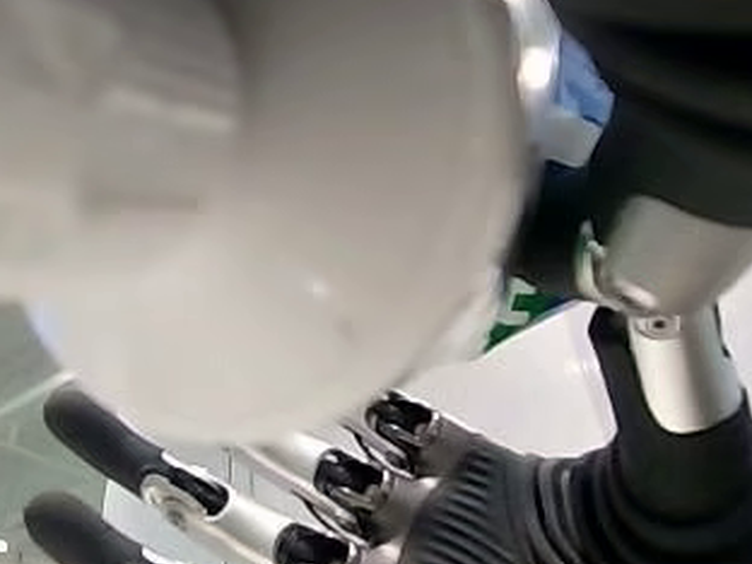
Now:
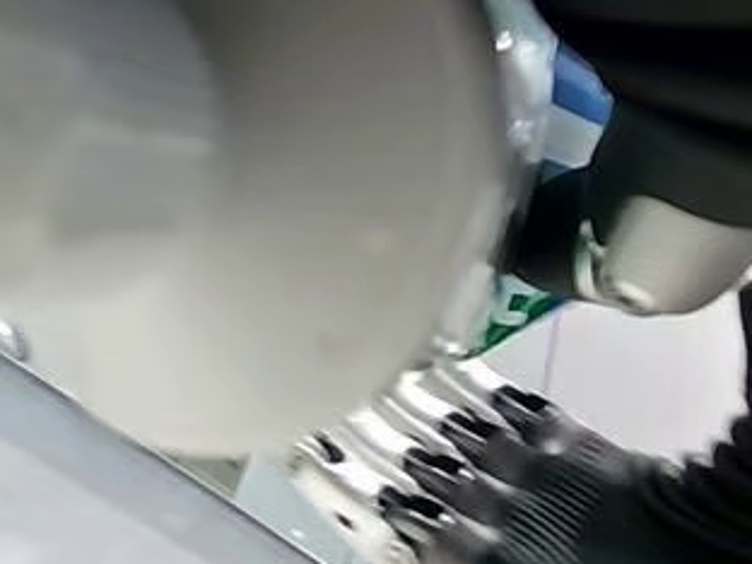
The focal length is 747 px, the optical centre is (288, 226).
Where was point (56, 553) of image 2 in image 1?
out of view
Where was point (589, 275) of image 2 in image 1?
on the gripper
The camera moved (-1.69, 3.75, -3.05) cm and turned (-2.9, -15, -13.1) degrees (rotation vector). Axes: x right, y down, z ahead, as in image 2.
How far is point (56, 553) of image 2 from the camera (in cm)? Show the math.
Match in image 1: out of view, so can't triangulate
Depth by eye ≈ 47.9 cm
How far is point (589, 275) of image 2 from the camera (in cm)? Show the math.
Match in image 1: it moves with the camera, so can't triangulate
Depth by eye ≈ 11.1 cm
